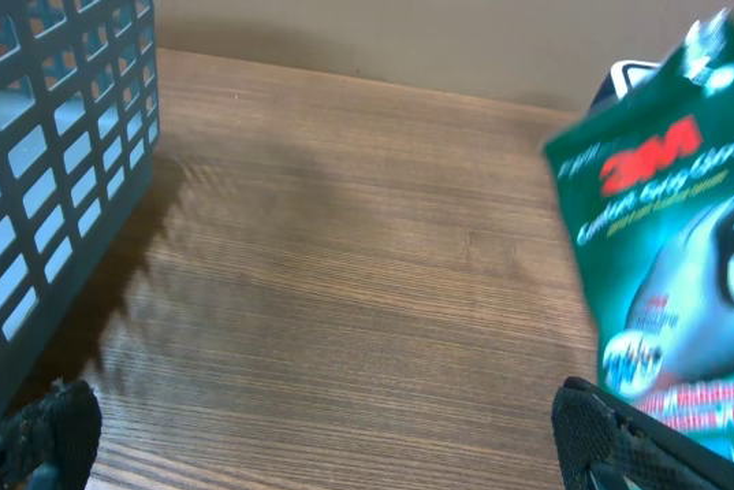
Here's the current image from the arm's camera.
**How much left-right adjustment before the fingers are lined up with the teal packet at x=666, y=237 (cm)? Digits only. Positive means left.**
-16.6

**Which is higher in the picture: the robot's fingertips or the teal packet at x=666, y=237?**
the teal packet at x=666, y=237

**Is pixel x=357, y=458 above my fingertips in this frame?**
no

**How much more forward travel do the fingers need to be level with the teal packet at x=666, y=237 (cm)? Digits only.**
12.5

